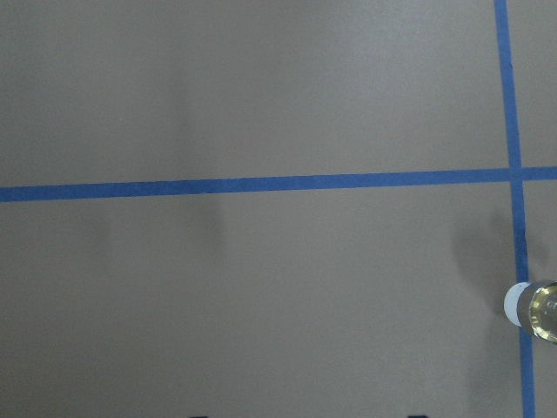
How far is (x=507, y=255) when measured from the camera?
30.4 cm

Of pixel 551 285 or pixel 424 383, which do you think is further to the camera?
pixel 424 383

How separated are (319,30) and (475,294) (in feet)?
0.75

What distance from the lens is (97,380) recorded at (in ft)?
0.92

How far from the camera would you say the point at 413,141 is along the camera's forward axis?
30.1cm

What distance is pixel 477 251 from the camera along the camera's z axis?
303 millimetres

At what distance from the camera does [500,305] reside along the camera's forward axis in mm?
303

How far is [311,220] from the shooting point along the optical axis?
294mm

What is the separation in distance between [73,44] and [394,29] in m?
0.23

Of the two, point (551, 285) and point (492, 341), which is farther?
point (492, 341)

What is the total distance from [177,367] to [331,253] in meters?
0.14

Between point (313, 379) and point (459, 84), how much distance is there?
0.803 ft

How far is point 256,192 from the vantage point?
29.2 centimetres

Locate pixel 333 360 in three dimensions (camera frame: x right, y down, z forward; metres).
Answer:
(0.040, 0.109, 0.293)

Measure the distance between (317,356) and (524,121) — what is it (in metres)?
0.24

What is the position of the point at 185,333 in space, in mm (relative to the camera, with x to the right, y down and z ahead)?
(-66, 87, 286)

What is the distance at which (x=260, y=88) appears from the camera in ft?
0.96

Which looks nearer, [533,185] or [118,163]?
[118,163]

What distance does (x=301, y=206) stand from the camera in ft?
0.96

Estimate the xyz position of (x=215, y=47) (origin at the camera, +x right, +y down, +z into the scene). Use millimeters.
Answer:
(-46, -118, 292)

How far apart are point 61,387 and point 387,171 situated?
0.909ft
